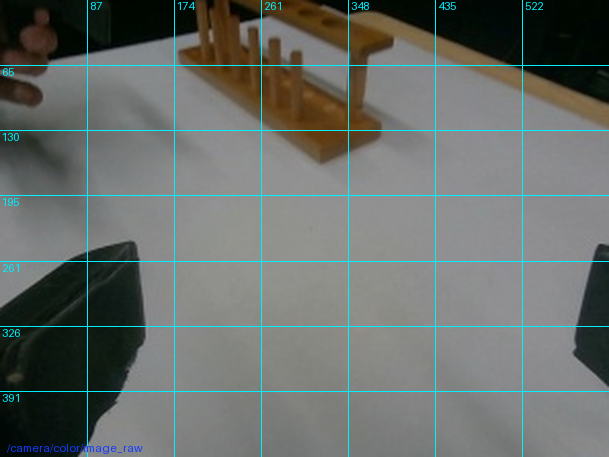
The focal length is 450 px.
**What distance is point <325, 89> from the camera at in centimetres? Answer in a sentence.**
It's about 45.0 cm away.

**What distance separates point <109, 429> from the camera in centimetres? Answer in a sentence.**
Its depth is about 19.6 cm.

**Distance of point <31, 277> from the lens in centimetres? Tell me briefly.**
Depth: 26.0 cm.

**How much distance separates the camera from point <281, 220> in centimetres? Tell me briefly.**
About 30.2 cm from the camera.

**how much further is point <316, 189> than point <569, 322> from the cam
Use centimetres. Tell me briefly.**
Close to 8.5 cm.

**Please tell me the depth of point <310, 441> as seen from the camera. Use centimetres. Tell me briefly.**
Close to 19.3 cm.

